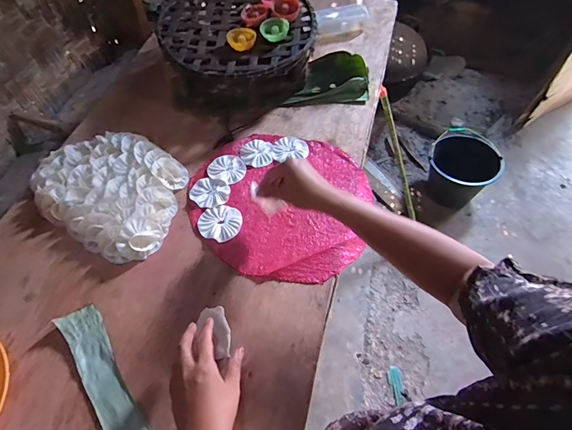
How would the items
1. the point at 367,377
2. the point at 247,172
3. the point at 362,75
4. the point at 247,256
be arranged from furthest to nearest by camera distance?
the point at 367,377
the point at 362,75
the point at 247,172
the point at 247,256

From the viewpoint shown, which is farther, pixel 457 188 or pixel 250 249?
pixel 457 188

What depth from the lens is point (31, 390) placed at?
51.4cm

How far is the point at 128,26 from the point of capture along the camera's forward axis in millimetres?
1048

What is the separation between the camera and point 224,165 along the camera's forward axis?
0.73 m

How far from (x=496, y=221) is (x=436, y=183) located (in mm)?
342

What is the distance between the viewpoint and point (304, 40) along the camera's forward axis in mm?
757

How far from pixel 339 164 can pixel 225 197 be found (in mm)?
250

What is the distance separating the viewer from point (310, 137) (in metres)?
0.77

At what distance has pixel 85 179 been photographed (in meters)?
0.67

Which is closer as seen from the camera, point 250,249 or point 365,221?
point 365,221

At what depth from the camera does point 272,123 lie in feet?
2.63

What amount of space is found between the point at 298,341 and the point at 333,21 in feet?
2.85

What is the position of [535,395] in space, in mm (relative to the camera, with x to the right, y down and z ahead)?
(172, 125, 238)

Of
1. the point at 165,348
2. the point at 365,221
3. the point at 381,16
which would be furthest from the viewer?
the point at 381,16

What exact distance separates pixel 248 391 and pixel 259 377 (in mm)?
24

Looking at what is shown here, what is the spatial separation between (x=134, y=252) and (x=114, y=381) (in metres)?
0.21

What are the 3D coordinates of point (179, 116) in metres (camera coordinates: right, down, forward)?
(-0.255, -0.235, 0.825)

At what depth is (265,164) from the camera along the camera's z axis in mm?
740

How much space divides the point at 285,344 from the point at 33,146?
32.42 inches

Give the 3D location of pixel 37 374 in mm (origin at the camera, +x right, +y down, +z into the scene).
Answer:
(-378, 243, 525)

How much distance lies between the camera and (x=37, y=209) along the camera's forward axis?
0.67 metres

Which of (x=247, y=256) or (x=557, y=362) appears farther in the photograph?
(x=247, y=256)
